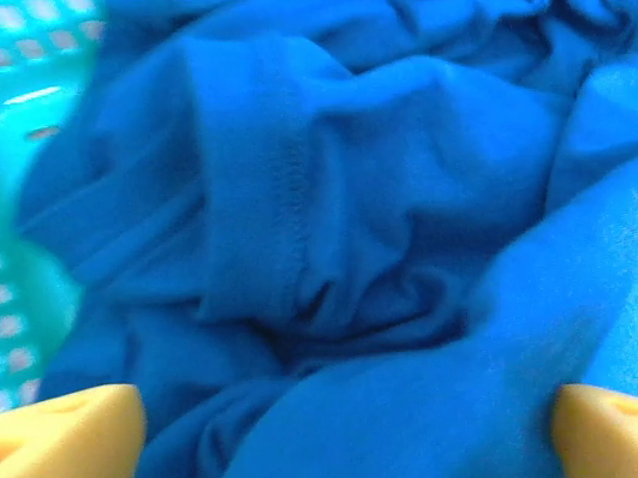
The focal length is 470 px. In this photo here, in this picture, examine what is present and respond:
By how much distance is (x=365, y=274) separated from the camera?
0.428 ft

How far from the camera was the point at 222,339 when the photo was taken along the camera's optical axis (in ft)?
0.45

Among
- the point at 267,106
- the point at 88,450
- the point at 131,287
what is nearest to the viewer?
the point at 88,450

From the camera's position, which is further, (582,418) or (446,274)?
(446,274)

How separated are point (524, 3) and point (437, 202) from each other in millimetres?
113

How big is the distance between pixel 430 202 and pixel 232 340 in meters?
0.07

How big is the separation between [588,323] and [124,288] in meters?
0.12

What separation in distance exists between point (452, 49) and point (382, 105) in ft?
0.28

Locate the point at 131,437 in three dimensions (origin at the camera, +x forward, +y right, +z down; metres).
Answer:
(0.092, -0.036, 0.038)

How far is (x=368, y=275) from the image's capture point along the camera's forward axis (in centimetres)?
13.0

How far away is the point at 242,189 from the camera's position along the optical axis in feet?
0.39

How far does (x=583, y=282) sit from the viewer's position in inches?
3.39

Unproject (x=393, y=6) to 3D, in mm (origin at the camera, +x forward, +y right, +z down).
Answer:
(179, 29, -90)

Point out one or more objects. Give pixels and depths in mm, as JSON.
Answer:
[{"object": "t-shirt", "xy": [406, 185], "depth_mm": 128}]

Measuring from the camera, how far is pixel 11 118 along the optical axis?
0.574 ft

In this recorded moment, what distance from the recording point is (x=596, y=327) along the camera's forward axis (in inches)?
3.41

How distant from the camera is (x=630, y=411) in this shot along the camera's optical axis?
0.248 ft

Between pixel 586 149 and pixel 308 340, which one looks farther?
pixel 308 340
